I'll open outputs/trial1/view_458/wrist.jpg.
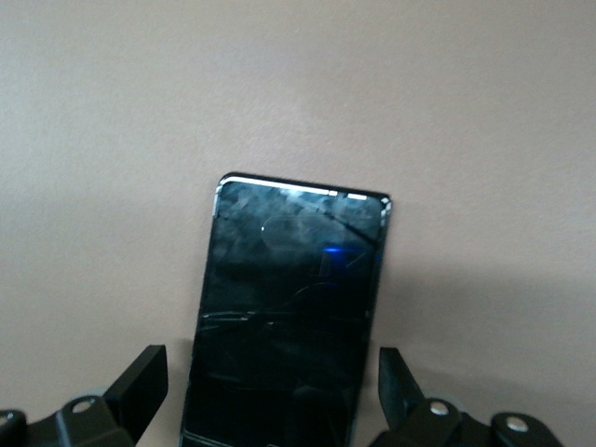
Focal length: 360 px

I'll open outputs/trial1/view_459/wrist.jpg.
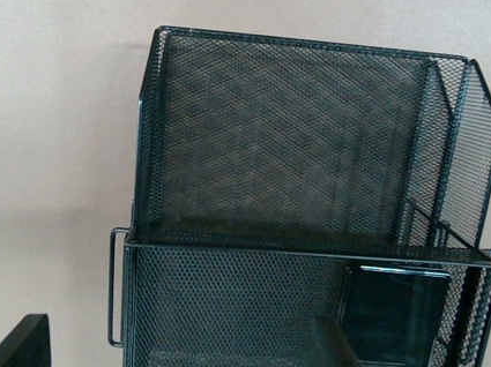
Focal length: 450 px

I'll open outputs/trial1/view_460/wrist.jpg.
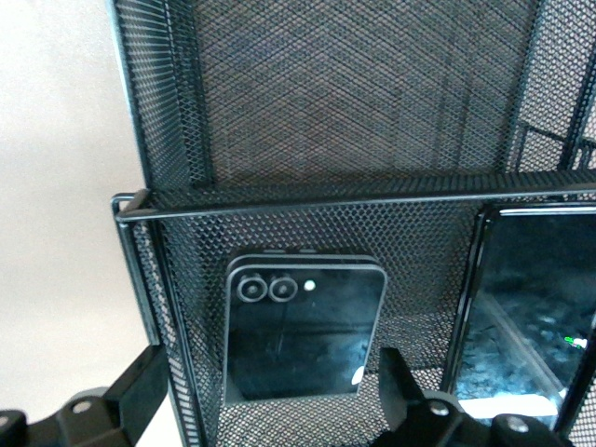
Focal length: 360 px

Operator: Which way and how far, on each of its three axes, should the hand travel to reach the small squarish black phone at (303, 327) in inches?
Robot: 0.5 in to the right, 0.4 in up, 0.3 in forward
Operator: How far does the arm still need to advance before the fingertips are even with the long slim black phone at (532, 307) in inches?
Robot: 0.9 in
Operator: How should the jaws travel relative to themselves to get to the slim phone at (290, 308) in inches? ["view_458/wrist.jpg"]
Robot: 0.3 in to the right, 1.0 in up, 0.3 in back
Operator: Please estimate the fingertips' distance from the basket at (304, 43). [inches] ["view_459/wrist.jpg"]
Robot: 10.8 in
